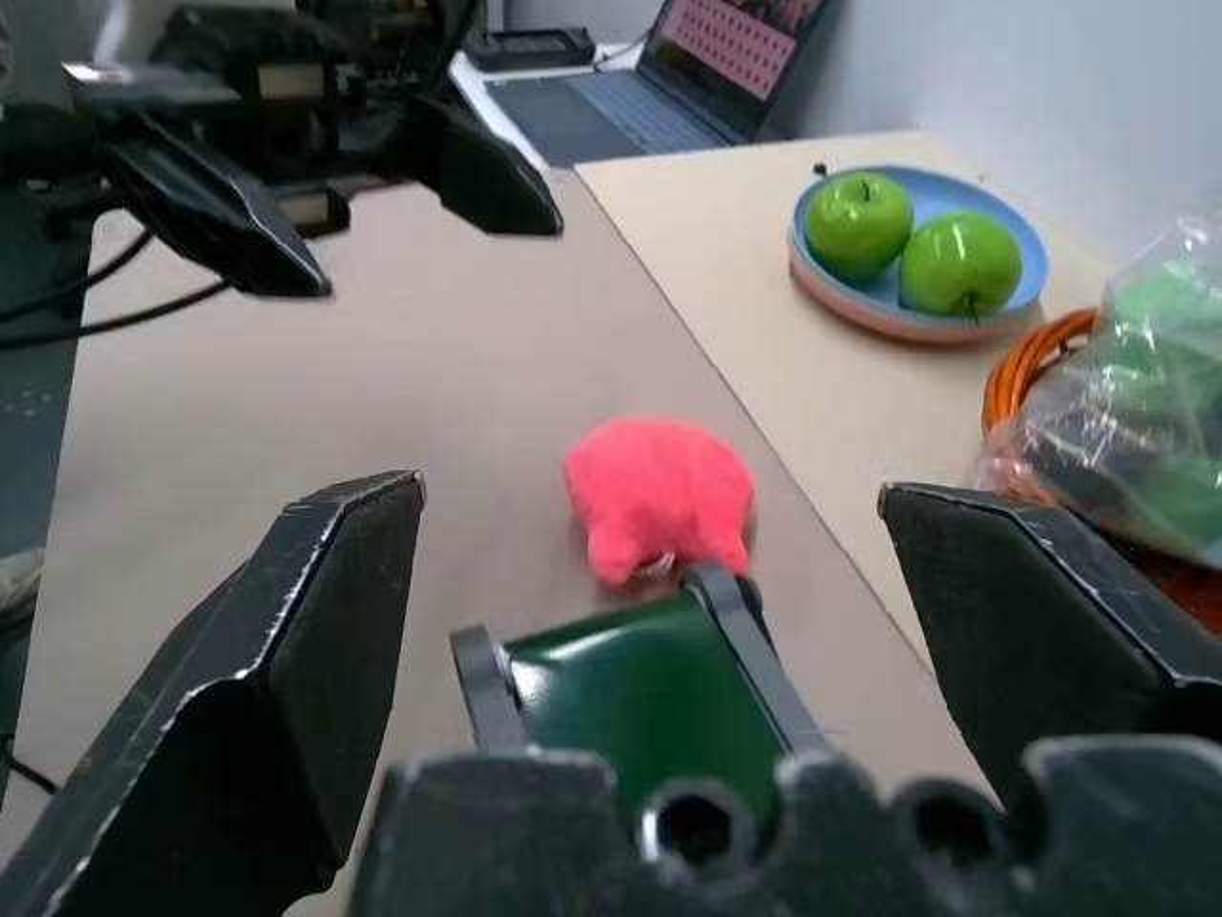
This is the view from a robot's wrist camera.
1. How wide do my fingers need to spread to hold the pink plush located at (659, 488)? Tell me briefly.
Approximately 0.090 metres.
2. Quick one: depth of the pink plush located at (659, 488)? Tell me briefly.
0.358 metres, roughly.
